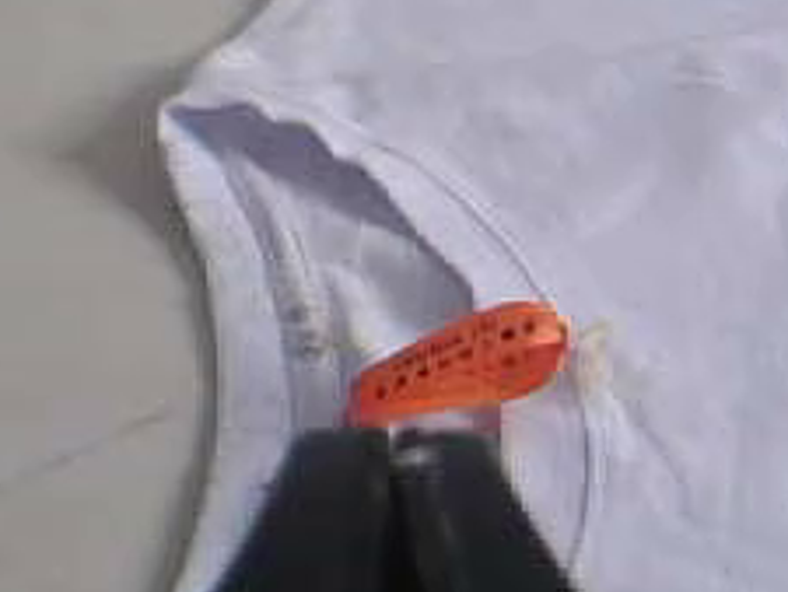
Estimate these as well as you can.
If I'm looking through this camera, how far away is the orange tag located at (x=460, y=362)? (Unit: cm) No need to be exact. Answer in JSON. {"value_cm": 35}
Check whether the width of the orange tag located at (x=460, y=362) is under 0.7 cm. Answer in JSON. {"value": false}
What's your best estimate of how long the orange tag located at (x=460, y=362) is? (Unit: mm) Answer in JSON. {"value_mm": 49}
